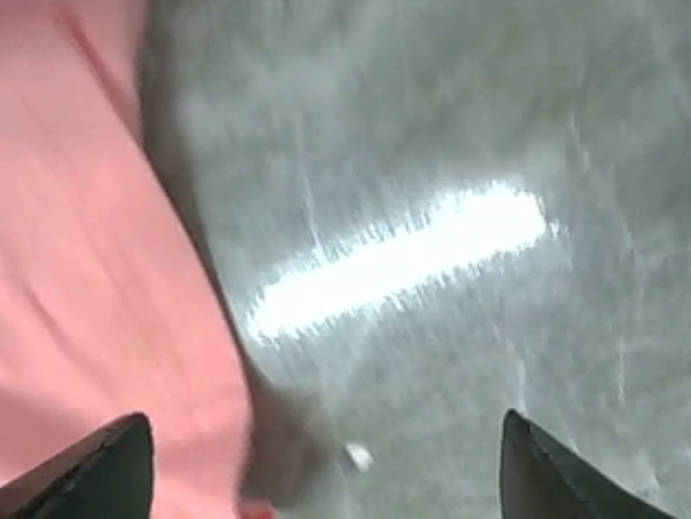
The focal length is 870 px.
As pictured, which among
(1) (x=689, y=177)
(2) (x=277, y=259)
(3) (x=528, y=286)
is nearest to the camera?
(1) (x=689, y=177)

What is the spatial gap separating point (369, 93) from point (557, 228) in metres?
0.053

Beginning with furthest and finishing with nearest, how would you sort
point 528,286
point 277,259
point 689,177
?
point 277,259 → point 528,286 → point 689,177

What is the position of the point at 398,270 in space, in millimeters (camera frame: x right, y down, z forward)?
(13, 3, 217)

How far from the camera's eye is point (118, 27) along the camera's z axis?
20.5cm

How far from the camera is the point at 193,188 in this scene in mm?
228

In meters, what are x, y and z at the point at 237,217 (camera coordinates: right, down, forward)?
(-0.028, -0.011, 0.227)

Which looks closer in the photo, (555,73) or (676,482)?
(555,73)

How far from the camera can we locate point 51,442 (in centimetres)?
26.3

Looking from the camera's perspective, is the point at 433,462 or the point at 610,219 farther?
the point at 433,462

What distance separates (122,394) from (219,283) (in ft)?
0.159

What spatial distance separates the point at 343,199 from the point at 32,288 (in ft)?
0.308

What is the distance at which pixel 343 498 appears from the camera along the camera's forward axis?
0.251m

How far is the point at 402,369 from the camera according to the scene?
0.747ft

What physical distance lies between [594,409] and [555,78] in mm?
82

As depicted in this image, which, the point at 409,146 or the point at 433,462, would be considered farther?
the point at 433,462

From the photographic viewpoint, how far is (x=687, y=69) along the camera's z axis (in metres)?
0.179

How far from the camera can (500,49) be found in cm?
19.0

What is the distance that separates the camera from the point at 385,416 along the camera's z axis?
235 mm

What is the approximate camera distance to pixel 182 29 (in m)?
0.213

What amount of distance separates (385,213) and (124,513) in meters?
0.105

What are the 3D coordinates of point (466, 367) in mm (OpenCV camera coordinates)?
(31, 28, 221)

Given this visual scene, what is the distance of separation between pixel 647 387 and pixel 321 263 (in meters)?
0.086
